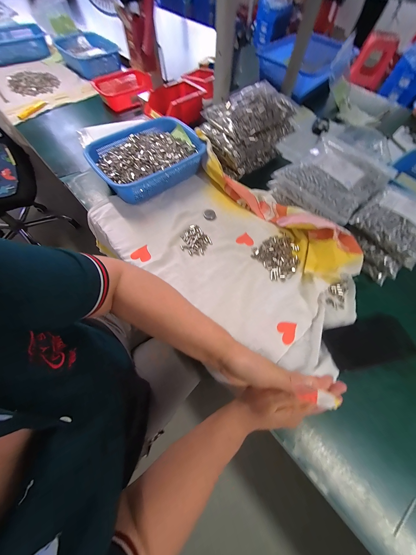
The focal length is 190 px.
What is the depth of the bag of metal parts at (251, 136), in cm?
53.4
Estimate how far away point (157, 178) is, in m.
0.496
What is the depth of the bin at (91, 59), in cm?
84.3
